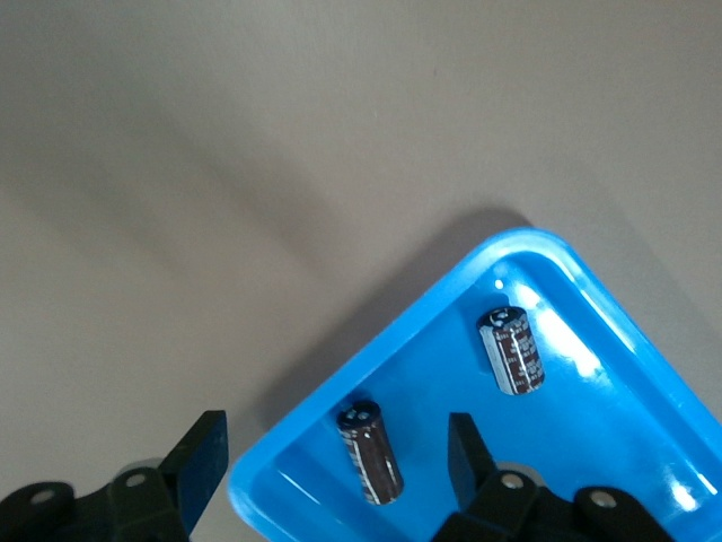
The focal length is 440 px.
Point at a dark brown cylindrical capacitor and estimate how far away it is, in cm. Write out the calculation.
Position in the image: (359, 422)
Edges: (354, 404), (385, 504)
Size in pixels = sqrt((385 - 354)^2 + (504 - 404)^2) = 105 px
True size: about 6.8 cm
Depth = focal length * true size / size in pixels = 440 * 6.8 / 105 = 28.5 cm
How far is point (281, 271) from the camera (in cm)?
26.8
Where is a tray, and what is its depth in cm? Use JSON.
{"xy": [613, 418], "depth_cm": 29.3}
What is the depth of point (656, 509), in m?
0.313
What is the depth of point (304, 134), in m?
0.246
